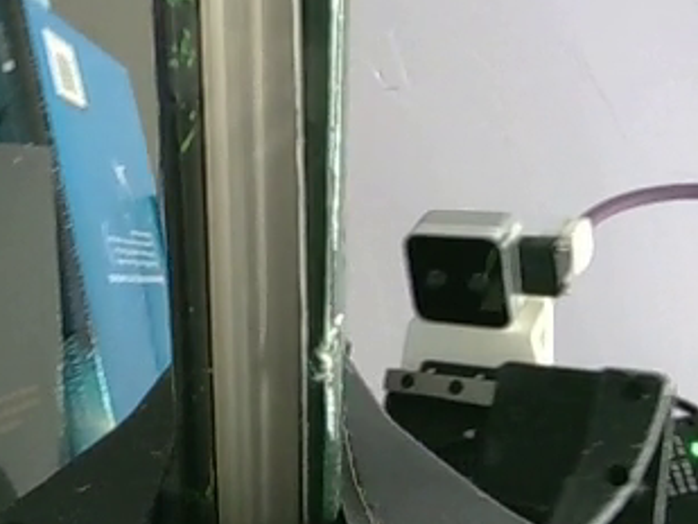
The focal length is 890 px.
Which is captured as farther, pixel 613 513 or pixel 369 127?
pixel 369 127

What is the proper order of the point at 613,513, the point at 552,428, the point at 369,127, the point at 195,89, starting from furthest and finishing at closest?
1. the point at 369,127
2. the point at 552,428
3. the point at 613,513
4. the point at 195,89

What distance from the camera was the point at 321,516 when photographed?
80 mm

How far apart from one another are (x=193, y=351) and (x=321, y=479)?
17 millimetres

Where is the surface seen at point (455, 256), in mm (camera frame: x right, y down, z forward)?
(41, -2, 355)

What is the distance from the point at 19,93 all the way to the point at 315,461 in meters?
0.333

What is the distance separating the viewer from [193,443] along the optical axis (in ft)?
0.252

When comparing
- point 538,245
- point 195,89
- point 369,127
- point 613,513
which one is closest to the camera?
point 195,89

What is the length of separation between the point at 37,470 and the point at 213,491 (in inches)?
10.66

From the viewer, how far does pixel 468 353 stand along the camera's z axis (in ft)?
1.196

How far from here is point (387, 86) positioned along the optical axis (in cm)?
86.3

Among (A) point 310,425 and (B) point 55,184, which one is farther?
(B) point 55,184

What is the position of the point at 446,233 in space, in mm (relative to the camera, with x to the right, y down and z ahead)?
(37, -11, 353)

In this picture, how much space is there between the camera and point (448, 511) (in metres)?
0.080

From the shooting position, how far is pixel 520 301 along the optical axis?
36.1 centimetres

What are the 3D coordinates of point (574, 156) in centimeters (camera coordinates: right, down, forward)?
(20.3, -9.6, 82.6)

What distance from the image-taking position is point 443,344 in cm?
37.0

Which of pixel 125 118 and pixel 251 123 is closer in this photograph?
pixel 251 123

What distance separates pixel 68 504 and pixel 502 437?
263mm

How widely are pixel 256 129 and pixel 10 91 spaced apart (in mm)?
336

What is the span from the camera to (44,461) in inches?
12.80

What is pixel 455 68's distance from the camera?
0.847 m
